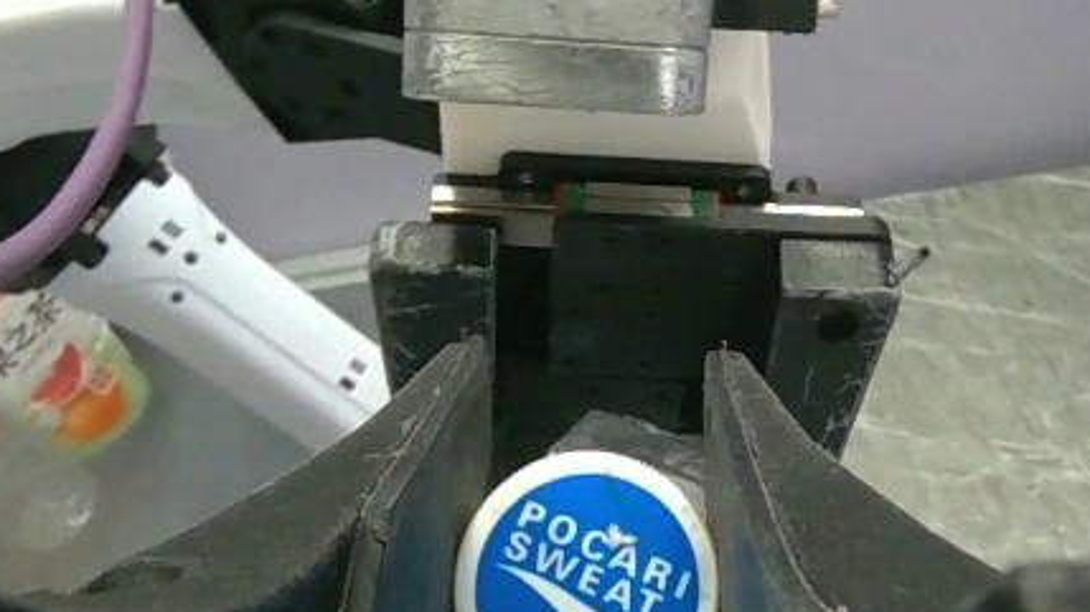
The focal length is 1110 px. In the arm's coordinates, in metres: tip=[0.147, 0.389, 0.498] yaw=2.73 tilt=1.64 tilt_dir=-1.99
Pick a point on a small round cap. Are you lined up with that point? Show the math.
Small round cap: pixel (585, 562)
Where the gripper would land if lowered straight down: below the image
Offset right in the image ≈ 0.002 m
Offset up in the image ≈ -0.035 m (measured parallel to the ground, though from here the point appears above the landing spot)
Image right, in the arm's axes = (cos(yaw), sin(yaw)) = (cos(2.73), sin(2.73)) = (-0.916, 0.400)
Image up, in the arm's axes = (-sin(yaw), cos(yaw)) = (-0.400, -0.916)
Move = offset right × image right + offset up × image up = 0.002 × (-0.916, 0.400) + (-0.035) × (-0.400, -0.916) = (0.012, 0.033) m
Target = tip + move = (0.147, 0.389) + (0.012, 0.033) = (0.159, 0.422) m
Length of the move = √(0.012² + 0.033²) = 0.035 m
Lined up (within 0.02 m)? 0.035 ≥ 0.02, so no
